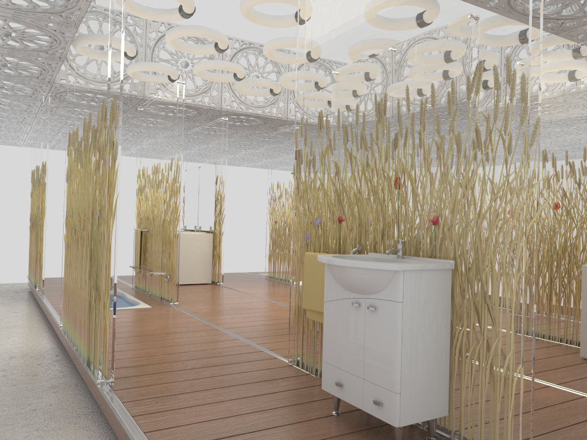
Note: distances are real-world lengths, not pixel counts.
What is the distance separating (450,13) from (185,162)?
293 inches

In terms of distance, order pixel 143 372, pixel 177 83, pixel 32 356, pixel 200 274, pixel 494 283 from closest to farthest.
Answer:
1. pixel 494 283
2. pixel 143 372
3. pixel 32 356
4. pixel 177 83
5. pixel 200 274

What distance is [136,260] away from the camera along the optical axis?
6.88 m

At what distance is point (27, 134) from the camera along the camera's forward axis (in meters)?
11.3

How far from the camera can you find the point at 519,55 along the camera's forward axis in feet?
6.75

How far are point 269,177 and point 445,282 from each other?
7000 mm

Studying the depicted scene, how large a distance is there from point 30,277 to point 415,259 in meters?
6.78

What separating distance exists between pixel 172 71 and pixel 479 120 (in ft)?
18.5

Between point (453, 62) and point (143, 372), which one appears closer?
point (453, 62)

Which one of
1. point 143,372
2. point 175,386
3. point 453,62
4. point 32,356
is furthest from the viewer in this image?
point 32,356

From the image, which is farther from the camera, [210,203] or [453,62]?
[210,203]

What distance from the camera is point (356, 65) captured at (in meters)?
2.98

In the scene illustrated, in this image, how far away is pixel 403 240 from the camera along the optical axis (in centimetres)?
253

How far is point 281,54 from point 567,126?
133 inches

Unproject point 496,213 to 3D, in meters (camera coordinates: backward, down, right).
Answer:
(-2.13, -0.03, 0.85)

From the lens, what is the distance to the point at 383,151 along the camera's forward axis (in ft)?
9.03

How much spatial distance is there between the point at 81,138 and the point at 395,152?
237 centimetres

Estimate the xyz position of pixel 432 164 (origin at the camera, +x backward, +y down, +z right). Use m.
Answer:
(-2.45, -0.27, 0.67)

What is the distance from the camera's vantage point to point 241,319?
203 inches

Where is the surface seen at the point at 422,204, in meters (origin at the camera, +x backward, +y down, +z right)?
(-2.49, -0.07, 0.63)

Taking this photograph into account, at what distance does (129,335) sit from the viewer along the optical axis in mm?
4309

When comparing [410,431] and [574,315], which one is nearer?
[410,431]

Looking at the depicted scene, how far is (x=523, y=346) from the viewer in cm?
202
